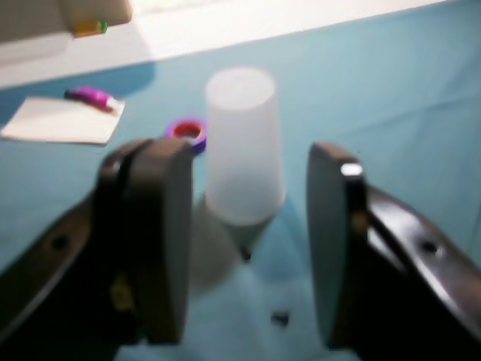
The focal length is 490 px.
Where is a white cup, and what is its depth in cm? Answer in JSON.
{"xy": [246, 191], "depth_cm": 45.0}
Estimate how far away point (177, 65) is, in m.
0.669
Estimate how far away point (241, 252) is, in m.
0.449
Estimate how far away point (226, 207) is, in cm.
46.7
